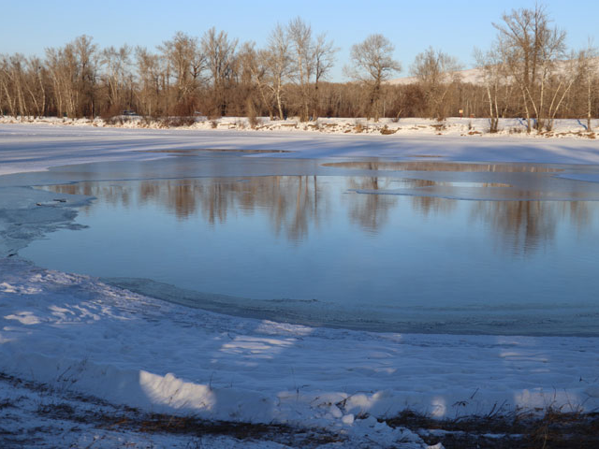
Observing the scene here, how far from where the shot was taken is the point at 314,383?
13.6ft

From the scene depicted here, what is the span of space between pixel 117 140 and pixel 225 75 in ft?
124

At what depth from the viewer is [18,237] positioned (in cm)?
952

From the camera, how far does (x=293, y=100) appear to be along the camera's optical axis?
197 ft

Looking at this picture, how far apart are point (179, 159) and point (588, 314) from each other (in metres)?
20.9

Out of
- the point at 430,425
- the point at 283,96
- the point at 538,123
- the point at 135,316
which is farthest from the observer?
the point at 283,96

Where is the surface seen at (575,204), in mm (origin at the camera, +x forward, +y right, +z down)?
(13516, 6213, -454)

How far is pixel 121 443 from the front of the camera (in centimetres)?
316

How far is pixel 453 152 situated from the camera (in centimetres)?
3033

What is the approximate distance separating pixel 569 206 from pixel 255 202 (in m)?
7.00

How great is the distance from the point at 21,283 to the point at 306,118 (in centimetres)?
5227

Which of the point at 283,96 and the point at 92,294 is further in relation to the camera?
the point at 283,96

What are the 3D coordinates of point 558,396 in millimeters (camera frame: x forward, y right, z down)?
(3917, 1690, 1122)

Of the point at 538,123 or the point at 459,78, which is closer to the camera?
the point at 538,123

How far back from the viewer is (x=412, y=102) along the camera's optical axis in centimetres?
6062

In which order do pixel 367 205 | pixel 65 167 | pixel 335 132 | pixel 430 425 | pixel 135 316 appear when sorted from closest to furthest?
pixel 430 425 → pixel 135 316 → pixel 367 205 → pixel 65 167 → pixel 335 132

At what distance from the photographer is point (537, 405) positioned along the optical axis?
12.5ft

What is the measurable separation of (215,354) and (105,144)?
102 ft

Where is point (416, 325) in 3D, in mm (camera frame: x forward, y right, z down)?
(5950, 1164, 1006)

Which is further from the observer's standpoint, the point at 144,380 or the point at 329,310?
the point at 329,310

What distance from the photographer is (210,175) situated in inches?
749

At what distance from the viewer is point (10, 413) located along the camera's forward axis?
135 inches

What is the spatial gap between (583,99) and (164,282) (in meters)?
49.1
